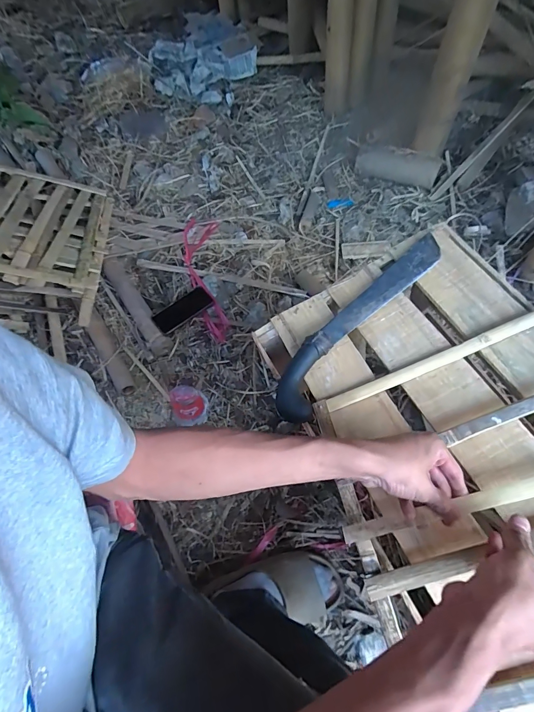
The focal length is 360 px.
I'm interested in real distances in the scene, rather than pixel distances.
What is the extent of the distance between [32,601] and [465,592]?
328 millimetres

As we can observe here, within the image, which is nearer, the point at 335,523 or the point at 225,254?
the point at 335,523

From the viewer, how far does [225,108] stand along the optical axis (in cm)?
145.6

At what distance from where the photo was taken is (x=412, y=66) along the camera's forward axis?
47.90 inches

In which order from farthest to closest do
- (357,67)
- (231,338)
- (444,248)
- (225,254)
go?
(357,67), (225,254), (231,338), (444,248)

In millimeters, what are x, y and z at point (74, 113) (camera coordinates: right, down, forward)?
(-742, -937, 1378)

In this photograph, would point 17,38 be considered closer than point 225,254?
No

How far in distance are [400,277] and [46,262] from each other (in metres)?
0.78

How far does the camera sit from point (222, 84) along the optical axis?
1482mm

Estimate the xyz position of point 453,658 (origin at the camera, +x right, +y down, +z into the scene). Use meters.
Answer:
(0.129, 0.209, 0.246)

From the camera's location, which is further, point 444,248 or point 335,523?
point 335,523

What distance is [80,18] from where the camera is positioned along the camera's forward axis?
161.5cm

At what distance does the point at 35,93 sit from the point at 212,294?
1290 mm

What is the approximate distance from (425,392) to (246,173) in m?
1.05

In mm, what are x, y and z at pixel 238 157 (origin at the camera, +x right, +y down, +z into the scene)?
(-102, -704, 1266)

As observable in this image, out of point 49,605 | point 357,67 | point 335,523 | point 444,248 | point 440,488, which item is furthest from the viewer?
point 357,67

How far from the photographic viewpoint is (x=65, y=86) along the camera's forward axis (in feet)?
4.66

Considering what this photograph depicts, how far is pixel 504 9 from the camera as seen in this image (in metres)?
1.05

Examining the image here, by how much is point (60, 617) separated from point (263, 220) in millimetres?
1064

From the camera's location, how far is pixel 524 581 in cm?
28.1

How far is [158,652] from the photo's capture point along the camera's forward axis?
316mm

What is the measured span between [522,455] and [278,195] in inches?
40.31

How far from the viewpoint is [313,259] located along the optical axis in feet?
3.42
